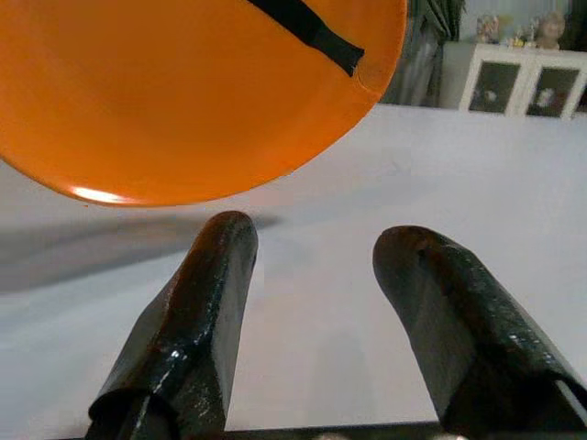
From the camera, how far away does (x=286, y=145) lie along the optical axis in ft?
0.75

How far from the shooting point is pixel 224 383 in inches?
2.73

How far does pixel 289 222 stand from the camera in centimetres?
26.7

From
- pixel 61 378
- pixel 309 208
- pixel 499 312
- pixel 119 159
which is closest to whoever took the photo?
pixel 499 312

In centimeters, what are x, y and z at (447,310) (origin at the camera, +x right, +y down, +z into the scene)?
(2.8, 1.8, 6.8)

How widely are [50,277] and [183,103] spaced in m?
0.11

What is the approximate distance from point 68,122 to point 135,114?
3.0 centimetres

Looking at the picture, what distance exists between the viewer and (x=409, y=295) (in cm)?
8.7

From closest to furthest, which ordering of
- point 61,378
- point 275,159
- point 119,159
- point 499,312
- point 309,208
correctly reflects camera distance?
point 499,312
point 61,378
point 119,159
point 275,159
point 309,208

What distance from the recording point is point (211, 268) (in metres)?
0.07

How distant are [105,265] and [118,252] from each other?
1.3cm

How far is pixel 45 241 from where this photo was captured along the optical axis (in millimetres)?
219

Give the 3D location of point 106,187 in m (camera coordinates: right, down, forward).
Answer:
(-0.086, -0.013, 0.172)

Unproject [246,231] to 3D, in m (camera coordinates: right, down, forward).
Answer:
(-0.012, 0.004, 0.094)

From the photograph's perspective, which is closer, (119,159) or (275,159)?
(119,159)

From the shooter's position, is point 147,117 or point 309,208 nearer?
point 147,117

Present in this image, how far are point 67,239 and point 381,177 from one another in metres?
0.28

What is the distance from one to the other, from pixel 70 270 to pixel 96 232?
4.1 cm

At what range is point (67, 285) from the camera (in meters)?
0.19

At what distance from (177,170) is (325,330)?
110 millimetres

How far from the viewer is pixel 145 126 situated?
18.8cm

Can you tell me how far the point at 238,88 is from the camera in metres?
0.20

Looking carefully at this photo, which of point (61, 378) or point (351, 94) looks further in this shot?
point (351, 94)
